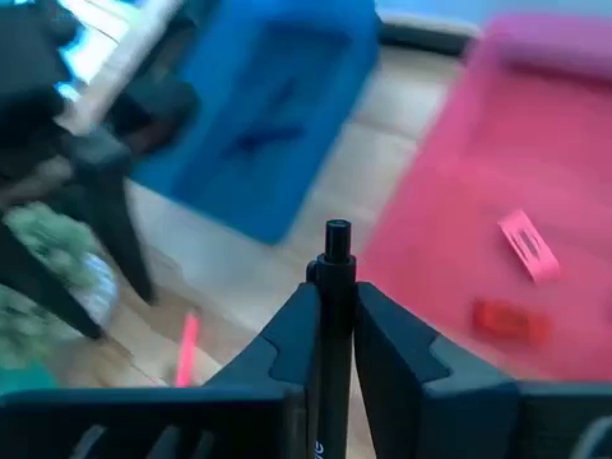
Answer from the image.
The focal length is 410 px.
Operator: Distance of the pink eraser seen at 529,246 from the lens? No need to be exact. Say it as you would aloud.
Robot: thirty-one centimetres
Operator: Distance of the red eraser seen at 510,320 from the lens? No need to be exact. Say it as you would aloud.
Robot: thirty centimetres
Operator: Distance of the spot at pixel 408,389 from the lens? No need to be exact. Say it as you would aloud.
Robot: six centimetres
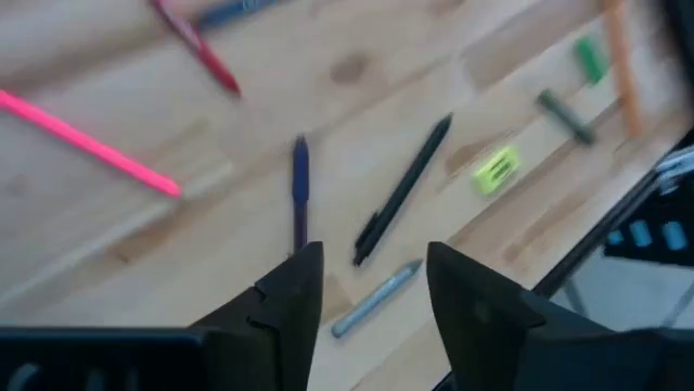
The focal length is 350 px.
Operator: Distance of the purple pen seen at 300,196 from the lens? No need to be exact. Say it as you would aloud.
Robot: twenty-five centimetres
Operator: Distance of the grey crayon seen at 373,301 from the lens? No need to be exact. Say it as you would aloud.
Robot: twenty-six centimetres
Operator: Distance of the black pen seen at 401,190 from the lens? No need to be exact. Say it as you would aloud.
Robot: twenty-seven centimetres
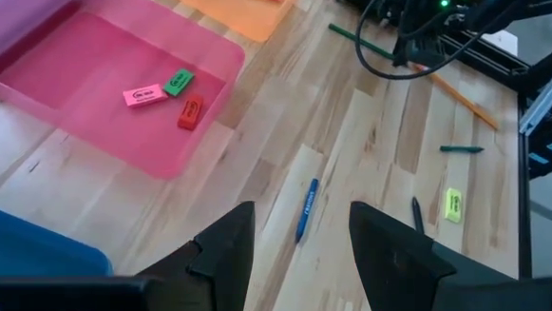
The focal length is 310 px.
Operator: Distance of the blue pen seen at 305,208 from the lens? No need to be exact. Say it as you would aloud.
Robot: thirty-nine centimetres
Operator: Distance of the spot at pixel 440,190 from the lens? No need to be exact. Say it as you would aloud.
Robot: forty-six centimetres
Operator: Distance of the spot at pixel 369,80 from the lens? No need to be exact. Say it as you would aloud.
Robot: fifty-two centimetres
